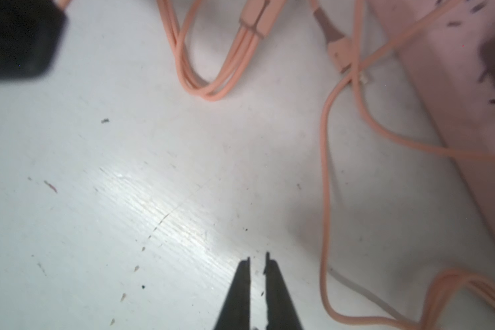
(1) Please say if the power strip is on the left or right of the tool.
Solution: right
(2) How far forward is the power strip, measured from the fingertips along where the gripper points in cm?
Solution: approximately 4.7 centimeters
